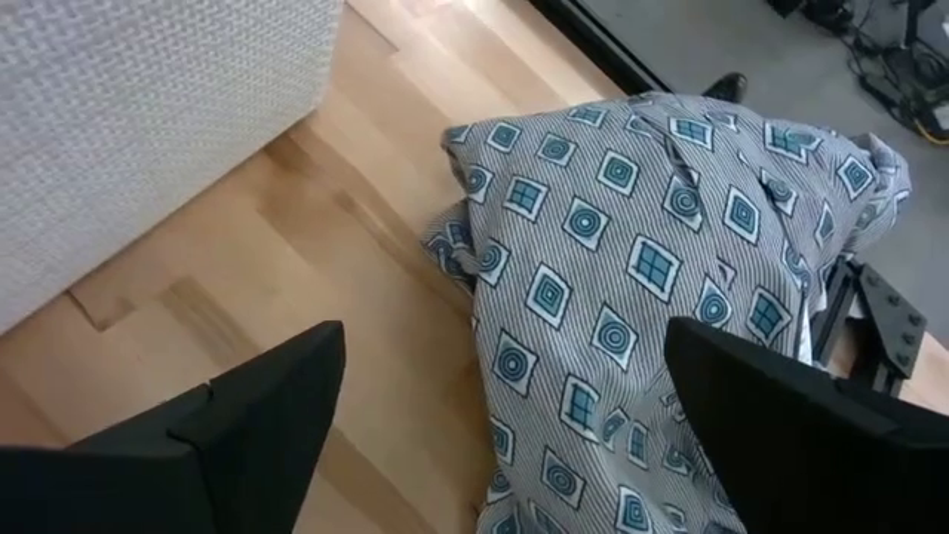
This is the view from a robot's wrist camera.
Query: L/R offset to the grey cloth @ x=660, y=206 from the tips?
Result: 6.0 centimeters to the right.
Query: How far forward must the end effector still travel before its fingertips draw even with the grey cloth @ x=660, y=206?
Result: 8.2 centimeters.
